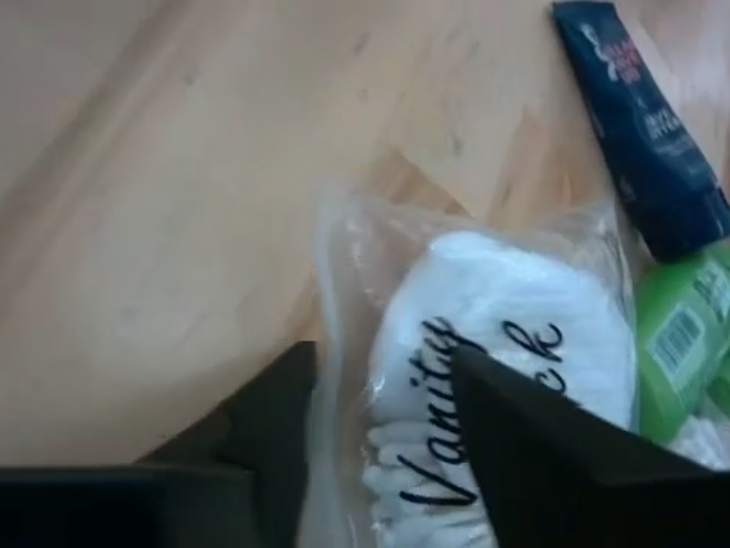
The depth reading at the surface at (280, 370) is 8.9 cm.
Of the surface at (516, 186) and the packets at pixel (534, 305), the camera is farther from the surface at (516, 186).
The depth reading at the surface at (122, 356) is 8.7 cm.
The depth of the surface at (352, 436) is 10.3 cm.
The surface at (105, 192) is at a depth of 8.8 cm.
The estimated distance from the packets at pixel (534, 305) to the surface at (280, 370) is 6.2 cm.
